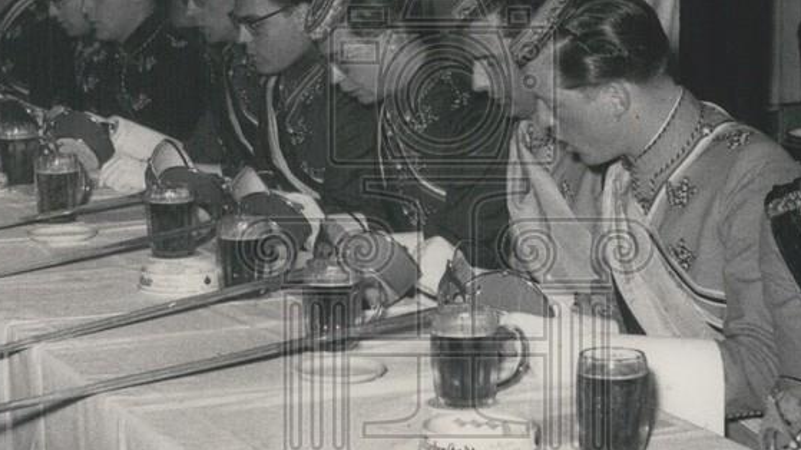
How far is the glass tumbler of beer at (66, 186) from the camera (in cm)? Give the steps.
Opposite edges: (62, 150), (62, 214)
Actual size ≈ 12.3 cm
Apparent size = 214 - 150 = 64 px
Focal length ≈ 1710 px
Depth = focal length × actual size / apparent size = 1710 × 12.3 / 64 = 328.6 cm
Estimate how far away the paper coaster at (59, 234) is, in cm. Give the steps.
Opposite edges: (30, 236), (97, 231)
Actual size ≈ 12.2 cm
Apparent size = √((97 - 30)² + (236 - 231)²) = 67 px
Depth = focal length × actual size / apparent size = 1710 × 12.2 / 67 = 311.4 cm
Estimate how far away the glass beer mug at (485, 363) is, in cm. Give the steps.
Opposite edges: (469, 304), (469, 409)
Actual size ≈ 12.0 cm
Apparent size = 409 - 304 = 105 px
Depth = focal length × actual size / apparent size = 1710 × 12.0 / 105 = 195.4 cm
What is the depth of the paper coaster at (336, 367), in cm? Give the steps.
Opposite edges: (297, 368), (387, 368)
Actual size ≈ 11.3 cm
Apparent size = 387 - 297 = 90 px
Depth = focal length × actual size / apparent size = 1710 × 11.3 / 90 = 214.7 cm
